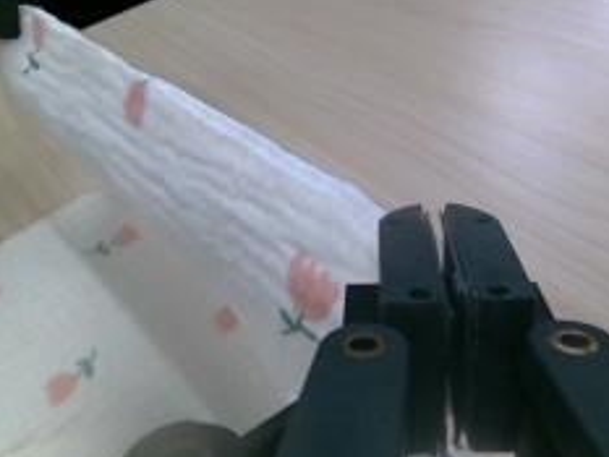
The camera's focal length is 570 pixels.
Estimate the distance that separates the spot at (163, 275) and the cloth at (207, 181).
13.5 cm.

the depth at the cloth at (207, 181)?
18.3 cm.

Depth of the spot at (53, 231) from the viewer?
35.6 cm.

